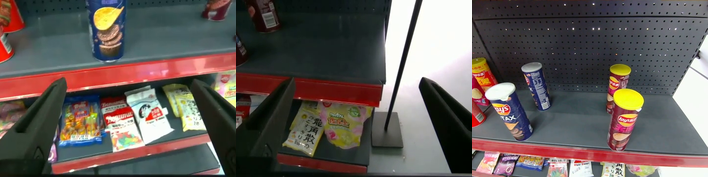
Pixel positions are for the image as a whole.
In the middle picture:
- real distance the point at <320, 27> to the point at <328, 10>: 4.1 inches
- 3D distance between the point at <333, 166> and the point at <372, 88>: 17.4 inches
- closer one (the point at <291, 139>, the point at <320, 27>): The point at <320, 27>
